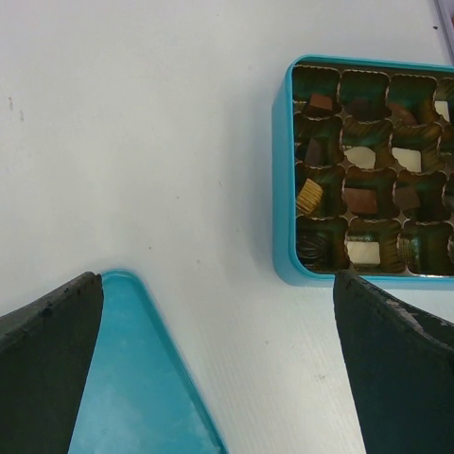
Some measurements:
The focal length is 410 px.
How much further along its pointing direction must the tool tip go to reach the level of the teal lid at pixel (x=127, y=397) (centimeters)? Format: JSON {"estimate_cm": 1.8}
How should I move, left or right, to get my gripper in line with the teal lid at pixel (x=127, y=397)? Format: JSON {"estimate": "left"}
